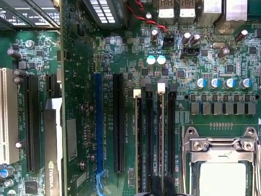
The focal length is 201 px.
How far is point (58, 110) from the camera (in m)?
0.12
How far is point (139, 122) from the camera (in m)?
0.18
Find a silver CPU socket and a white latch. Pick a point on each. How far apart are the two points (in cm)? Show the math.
Silver CPU socket: at (223, 175), depth ≈ 18.3 cm
White latch: at (161, 87), depth ≈ 16.9 cm
Offset across the image ≈ 9.7 cm
Depth offset = 18.3 - 16.9 = 1.4 cm
Straight-line distance = √(offset across the image² + depth offset²) = √(9.7² + 1.4²) = 9.8 cm
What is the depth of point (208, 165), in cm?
18.3
